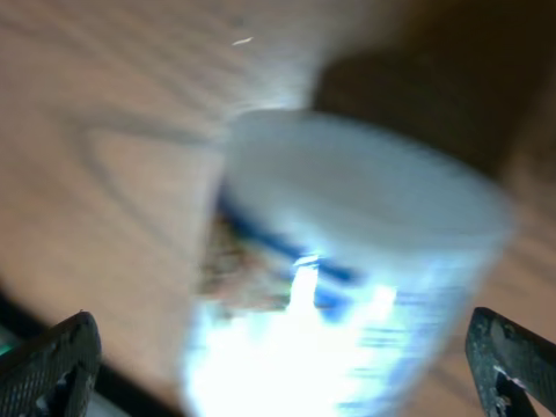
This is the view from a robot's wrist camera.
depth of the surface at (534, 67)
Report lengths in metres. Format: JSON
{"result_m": 0.109}

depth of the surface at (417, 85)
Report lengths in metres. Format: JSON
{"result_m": 0.121}

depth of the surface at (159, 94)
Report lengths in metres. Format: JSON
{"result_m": 0.157}

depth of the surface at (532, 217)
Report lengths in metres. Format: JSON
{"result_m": 0.125}

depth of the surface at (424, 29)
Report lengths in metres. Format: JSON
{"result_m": 0.114}

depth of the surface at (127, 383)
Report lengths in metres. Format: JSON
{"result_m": 0.260}

